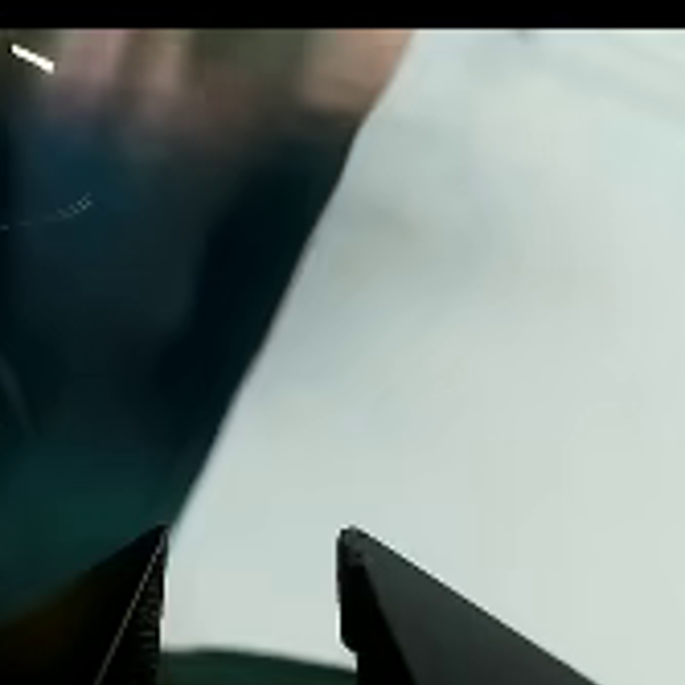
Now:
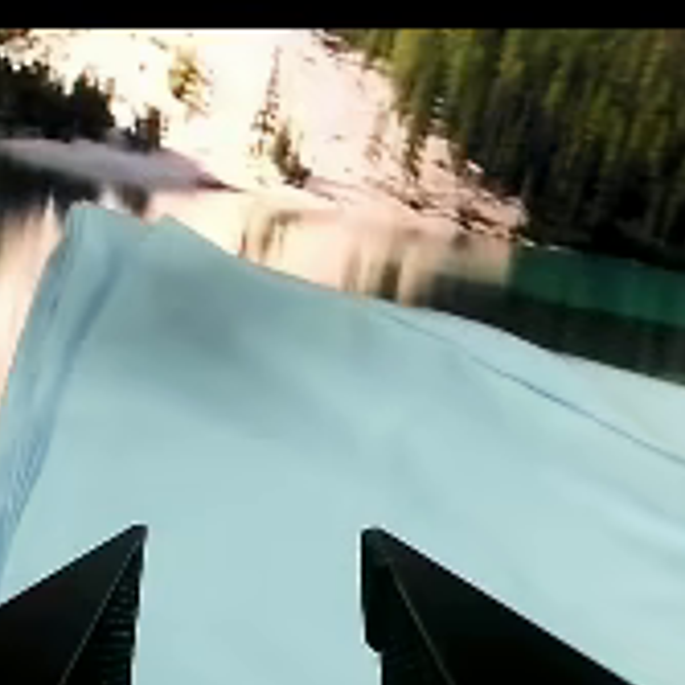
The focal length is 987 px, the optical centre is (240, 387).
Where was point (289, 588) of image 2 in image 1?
[667, 264]
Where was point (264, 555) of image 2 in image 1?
[662, 215]
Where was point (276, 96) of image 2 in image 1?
out of view
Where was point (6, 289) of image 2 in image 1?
out of view
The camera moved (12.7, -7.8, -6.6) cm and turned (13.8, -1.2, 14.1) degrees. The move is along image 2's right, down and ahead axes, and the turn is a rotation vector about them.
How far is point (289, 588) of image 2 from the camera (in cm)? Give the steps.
Same point in image 1: (667, 264)
Lens distortion: small
Corrected for the turn = (667, 264) rotated by (-13.8, 1.2, -14.1) degrees = (672, 398)
Parallax in x = 672 - 289 = 383 px
Pixels from centre = 672 - 240 = 432 px
Depth = (focal length * move right - pixels from centre * move ahead) / parallax = (987 * 12.7 - 432 * (-6.6)) / 383 = (12534.9 - (-2851.2)) / 383 = 15386.1 / 383 = 40.2 cm
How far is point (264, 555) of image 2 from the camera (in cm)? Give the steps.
Same point in image 1: (662, 215)
Lens distortion: small
Corrected for the turn = (662, 215) rotated by (-13.8, 1.2, -14.1) degrees = (651, 353)
Parallax in x = 651 - 264 = 387 px
Pixels from centre = 651 - 240 = 411 px
Depth = (focal length * move right - pixels from centre * move ahead) / parallax = (987 * 12.7 - 411 * (-6.6)) / 387 = (12534.9 - (-2712.6)) / 387 = 15247.5 / 387 = 39.4 cm
